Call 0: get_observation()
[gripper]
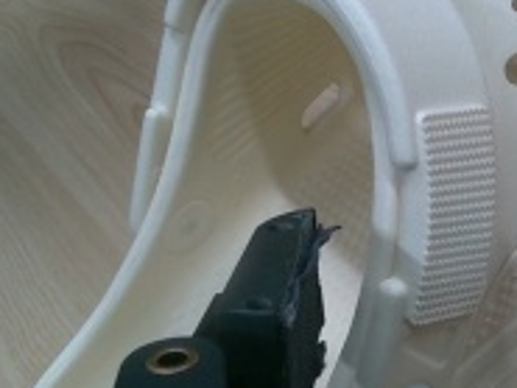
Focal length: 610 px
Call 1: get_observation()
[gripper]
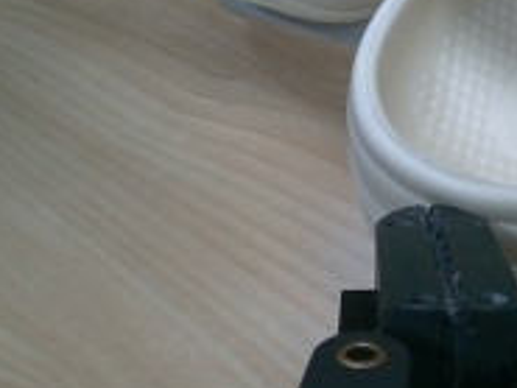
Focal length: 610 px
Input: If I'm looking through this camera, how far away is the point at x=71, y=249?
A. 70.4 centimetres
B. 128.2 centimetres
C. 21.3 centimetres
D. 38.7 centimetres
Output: C. 21.3 centimetres
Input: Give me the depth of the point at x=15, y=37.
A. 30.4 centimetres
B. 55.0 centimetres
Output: A. 30.4 centimetres
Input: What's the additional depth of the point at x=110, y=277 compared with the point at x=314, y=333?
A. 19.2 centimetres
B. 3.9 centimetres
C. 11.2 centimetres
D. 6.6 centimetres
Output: B. 3.9 centimetres
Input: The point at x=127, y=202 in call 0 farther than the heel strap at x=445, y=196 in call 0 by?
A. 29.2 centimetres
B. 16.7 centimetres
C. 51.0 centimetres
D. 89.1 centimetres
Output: B. 16.7 centimetres
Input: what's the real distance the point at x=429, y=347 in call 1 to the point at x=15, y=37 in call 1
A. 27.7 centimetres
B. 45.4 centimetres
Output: A. 27.7 centimetres
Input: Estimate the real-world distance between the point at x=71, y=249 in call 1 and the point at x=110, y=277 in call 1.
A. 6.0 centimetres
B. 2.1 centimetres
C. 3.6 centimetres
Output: B. 2.1 centimetres
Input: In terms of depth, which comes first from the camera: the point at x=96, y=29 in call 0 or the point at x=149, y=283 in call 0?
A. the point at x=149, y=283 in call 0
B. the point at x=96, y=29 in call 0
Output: A. the point at x=149, y=283 in call 0
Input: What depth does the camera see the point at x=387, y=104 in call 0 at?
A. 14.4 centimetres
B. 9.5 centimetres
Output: B. 9.5 centimetres
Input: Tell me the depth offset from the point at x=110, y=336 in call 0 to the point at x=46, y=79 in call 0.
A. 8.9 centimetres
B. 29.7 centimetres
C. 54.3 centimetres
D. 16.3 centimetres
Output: D. 16.3 centimetres
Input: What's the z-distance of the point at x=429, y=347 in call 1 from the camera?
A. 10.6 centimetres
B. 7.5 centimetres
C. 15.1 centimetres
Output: B. 7.5 centimetres
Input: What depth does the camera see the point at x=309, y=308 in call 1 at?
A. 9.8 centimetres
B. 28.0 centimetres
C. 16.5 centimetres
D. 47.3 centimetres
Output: C. 16.5 centimetres
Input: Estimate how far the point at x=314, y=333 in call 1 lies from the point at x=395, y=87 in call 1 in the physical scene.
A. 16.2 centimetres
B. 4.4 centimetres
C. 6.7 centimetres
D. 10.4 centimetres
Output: C. 6.7 centimetres
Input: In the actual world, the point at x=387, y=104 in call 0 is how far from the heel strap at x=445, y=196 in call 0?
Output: 1.8 centimetres
